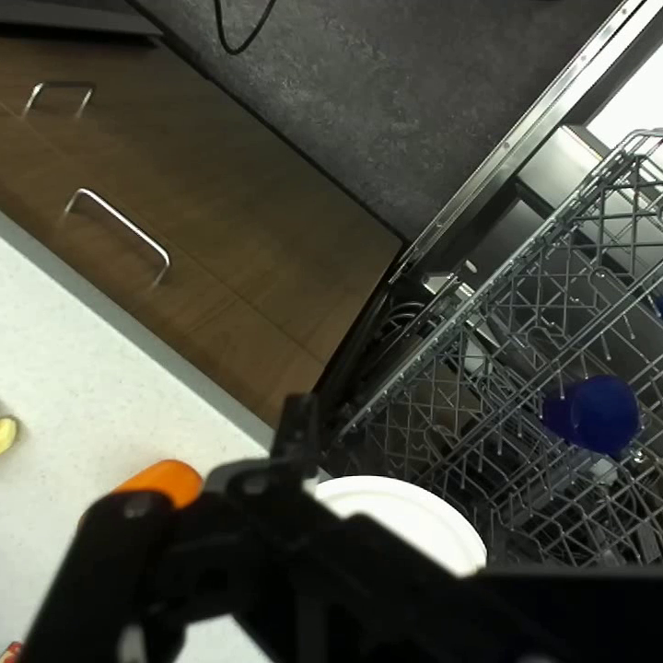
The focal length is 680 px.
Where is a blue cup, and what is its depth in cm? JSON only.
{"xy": [591, 417], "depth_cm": 66.3}
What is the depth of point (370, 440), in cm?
72.3
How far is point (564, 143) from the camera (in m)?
0.999
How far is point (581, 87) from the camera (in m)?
0.969
